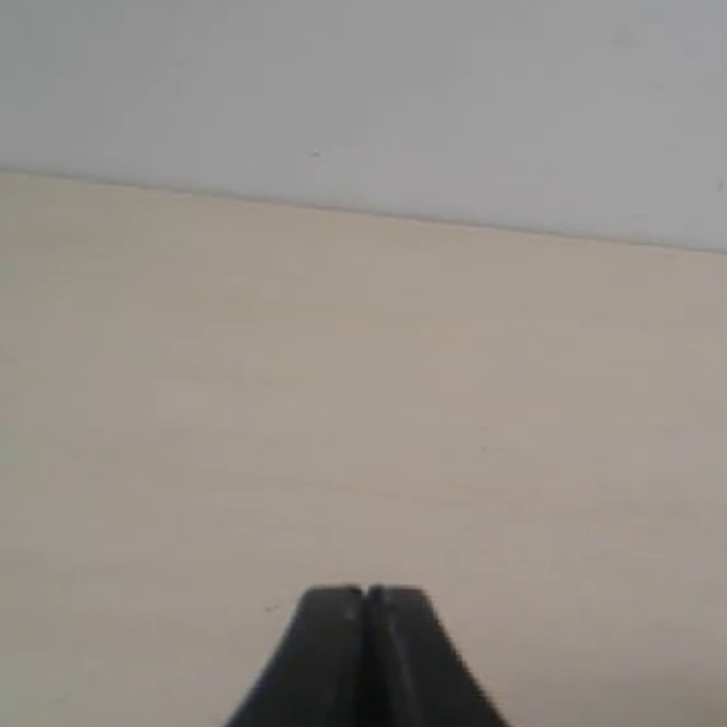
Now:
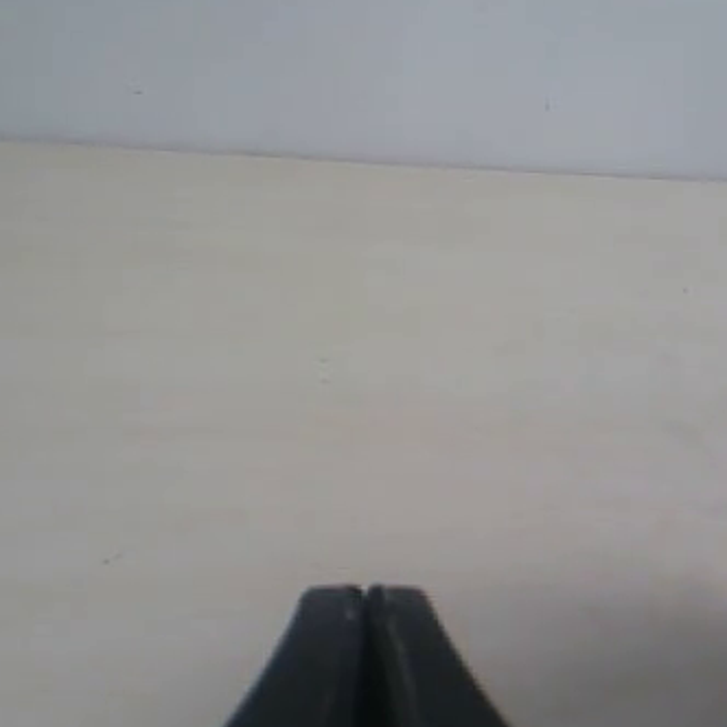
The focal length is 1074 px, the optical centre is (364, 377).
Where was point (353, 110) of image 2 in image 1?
[522, 184]
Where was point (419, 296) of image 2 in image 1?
[581, 372]
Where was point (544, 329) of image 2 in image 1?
[709, 415]
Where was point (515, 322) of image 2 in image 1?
[679, 406]
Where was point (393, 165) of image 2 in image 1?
[557, 239]
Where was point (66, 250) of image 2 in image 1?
[241, 305]
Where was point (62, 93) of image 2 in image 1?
[245, 155]
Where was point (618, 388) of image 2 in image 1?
out of view
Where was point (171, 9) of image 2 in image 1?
[355, 81]
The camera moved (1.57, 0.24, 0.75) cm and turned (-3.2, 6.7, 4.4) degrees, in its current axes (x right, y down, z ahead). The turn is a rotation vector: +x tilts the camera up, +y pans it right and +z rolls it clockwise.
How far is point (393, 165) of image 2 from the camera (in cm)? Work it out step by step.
In image 1: (557, 239)
Lens distortion: small
With the camera's turn undone = (557, 239) rotated by (3.2, -6.7, -4.4) degrees = (417, 170)
Disparity in x = 417 - 393 = 24 px
Pixels from centre = 417 - 364 = 53 px
Depth = (focal length · move right - pixels from centre · move ahead) / disparity = (1074 · 1.57 - 53 · 0.75) / 24 = (1686.18 - 39.75) / 24 = 1646.43 / 24 = 68.6 cm
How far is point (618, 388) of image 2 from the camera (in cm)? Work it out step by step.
In image 1: out of view, so can't triangulate
Depth by eye ≈ 50.0 cm
